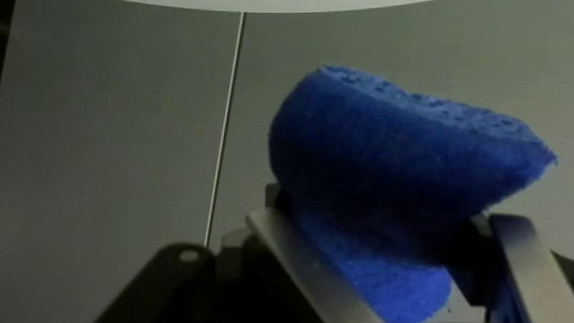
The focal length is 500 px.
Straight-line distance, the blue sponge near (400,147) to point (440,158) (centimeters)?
Approximately 0.9 cm.
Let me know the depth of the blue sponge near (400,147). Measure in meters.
The camera is 0.120 m from the blue sponge near (400,147).
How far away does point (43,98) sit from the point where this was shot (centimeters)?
I'd estimate 136.2 cm.
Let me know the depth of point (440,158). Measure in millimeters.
118 mm, roughly.
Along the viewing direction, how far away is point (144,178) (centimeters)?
110.2 cm.
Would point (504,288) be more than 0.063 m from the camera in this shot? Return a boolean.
true
